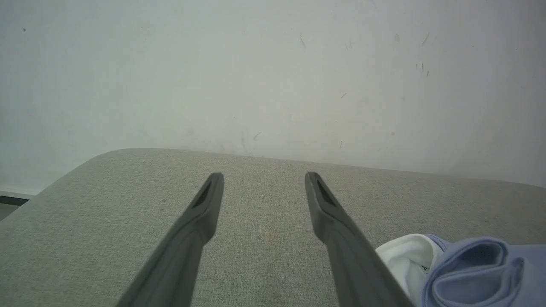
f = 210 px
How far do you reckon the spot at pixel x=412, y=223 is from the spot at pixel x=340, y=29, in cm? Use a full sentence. The vector from the spot at pixel x=412, y=223 to the spot at pixel x=340, y=29 has a length of 38.6 centimeters.
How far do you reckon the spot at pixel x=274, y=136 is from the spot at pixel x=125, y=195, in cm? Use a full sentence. The vector from the spot at pixel x=274, y=136 to the spot at pixel x=125, y=195 has a length of 35.9 centimeters.
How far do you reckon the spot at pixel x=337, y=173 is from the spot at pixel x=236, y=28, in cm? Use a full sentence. The vector from the spot at pixel x=337, y=173 to the spot at pixel x=236, y=28 has a length of 36.2 centimeters.
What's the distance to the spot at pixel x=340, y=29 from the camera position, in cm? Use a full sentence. The spot at pixel x=340, y=29 is at a depth of 43.3 centimeters.
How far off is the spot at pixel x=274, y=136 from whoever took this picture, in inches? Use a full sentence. From where the picture was taken, the spot at pixel x=274, y=136 is about 22.1 inches away.
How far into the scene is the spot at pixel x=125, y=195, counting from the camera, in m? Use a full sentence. The range from the camera to the spot at pixel x=125, y=195 is 0.292 meters.
